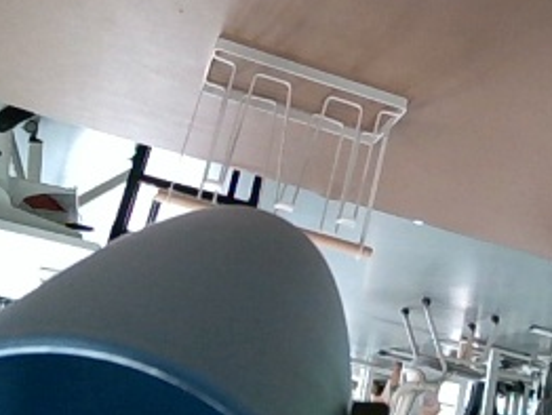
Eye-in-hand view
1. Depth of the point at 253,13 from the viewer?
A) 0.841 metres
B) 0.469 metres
A
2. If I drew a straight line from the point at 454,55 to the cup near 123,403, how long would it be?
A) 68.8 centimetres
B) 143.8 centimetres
A
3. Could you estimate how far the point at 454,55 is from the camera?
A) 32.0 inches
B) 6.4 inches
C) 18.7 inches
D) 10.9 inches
A
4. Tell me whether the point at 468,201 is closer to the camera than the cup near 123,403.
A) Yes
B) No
B
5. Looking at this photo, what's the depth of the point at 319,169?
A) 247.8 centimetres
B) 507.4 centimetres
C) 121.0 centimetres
C
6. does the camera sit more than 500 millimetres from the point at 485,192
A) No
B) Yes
B
